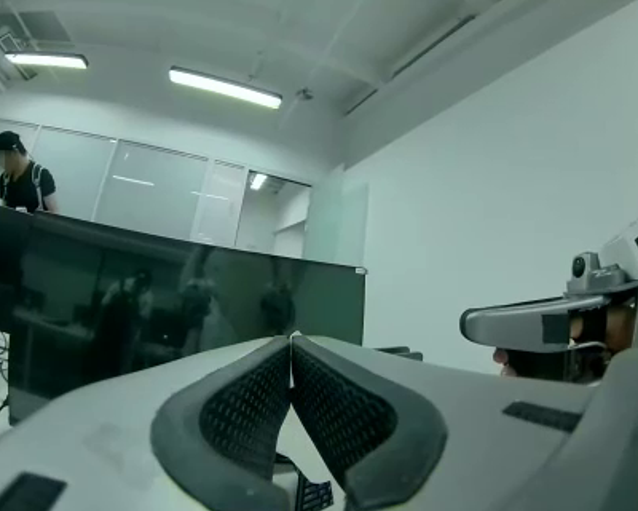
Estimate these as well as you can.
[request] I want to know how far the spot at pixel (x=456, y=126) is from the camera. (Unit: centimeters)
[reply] about 156.6 centimeters
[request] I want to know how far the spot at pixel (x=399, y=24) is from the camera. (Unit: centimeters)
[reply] about 172.8 centimeters
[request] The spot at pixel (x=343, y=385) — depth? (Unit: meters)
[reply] about 0.080 meters
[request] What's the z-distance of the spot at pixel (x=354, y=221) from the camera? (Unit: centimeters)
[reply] about 251.6 centimeters
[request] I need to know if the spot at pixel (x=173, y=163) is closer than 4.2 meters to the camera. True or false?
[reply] true
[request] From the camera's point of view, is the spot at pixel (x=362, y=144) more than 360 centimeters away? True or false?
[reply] false
